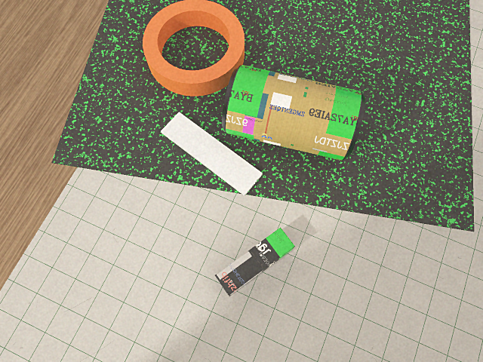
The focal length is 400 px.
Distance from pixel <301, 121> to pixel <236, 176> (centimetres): 8.5cm
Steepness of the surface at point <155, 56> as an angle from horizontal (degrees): 0°
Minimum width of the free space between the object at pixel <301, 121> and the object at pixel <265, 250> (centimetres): 7.5cm
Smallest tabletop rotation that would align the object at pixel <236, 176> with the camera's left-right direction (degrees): 38°
